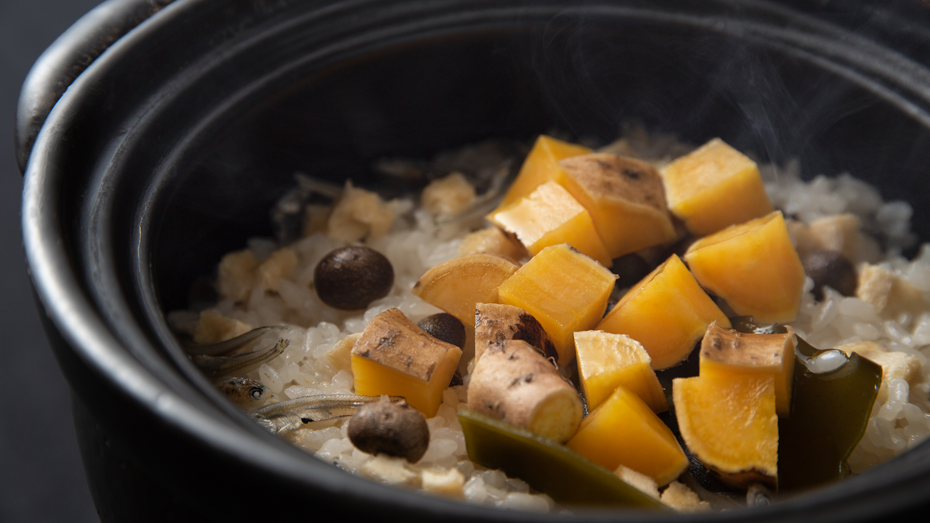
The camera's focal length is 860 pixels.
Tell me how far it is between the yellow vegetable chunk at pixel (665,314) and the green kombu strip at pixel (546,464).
5.9 centimeters
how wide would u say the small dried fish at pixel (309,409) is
0.6 centimeters
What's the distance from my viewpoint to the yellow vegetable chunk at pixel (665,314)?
21.8 centimeters
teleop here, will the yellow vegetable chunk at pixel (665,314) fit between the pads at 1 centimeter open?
No
